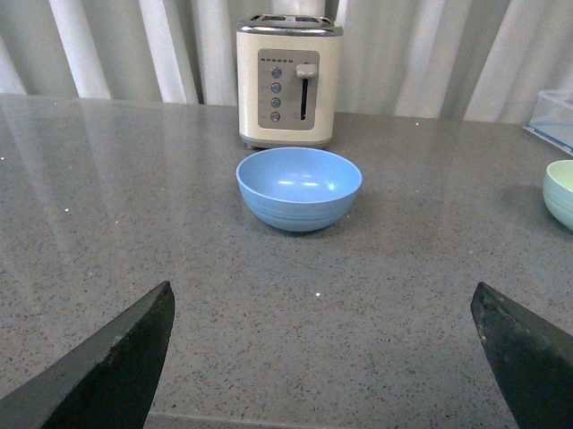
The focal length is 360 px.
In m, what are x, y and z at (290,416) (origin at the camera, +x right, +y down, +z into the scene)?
(0.003, 0.125, 0.226)

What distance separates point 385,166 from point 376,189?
0.272 feet

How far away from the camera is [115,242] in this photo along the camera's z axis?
0.368 meters

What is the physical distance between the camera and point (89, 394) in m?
0.064

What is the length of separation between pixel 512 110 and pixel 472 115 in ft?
0.280

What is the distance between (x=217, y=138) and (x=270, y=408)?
19.72 inches

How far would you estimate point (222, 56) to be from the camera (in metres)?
0.739

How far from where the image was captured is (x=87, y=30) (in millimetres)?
742

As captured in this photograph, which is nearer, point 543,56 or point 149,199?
point 149,199

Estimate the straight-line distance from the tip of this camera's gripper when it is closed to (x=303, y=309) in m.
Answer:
0.207

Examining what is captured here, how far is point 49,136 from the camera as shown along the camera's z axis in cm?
61.5

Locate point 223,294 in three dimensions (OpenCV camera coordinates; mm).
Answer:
(-55, 65, 312)

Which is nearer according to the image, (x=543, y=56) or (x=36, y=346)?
(x=36, y=346)

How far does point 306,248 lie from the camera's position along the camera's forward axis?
374 mm

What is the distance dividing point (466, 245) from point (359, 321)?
177mm

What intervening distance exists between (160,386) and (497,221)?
0.408 meters

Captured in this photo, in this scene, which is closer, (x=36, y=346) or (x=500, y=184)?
(x=36, y=346)

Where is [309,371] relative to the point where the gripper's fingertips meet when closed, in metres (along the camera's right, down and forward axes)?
(0.008, 0.086, 0.151)

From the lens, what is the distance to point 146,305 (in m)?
0.086

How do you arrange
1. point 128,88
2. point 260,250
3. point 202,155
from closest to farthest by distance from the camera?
point 260,250
point 202,155
point 128,88

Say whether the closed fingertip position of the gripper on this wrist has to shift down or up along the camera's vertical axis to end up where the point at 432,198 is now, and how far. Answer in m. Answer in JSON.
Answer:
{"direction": "up", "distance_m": 0.049}

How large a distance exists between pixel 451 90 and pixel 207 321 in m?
0.739

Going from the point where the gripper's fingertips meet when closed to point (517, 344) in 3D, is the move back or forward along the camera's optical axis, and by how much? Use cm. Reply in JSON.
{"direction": "back", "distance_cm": 1.9}

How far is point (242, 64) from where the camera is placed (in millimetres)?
518

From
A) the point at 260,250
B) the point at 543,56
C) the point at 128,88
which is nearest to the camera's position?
the point at 260,250

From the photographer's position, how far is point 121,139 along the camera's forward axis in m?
0.612

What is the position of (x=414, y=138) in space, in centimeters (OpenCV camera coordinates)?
(24.4, -15.6, 67.8)
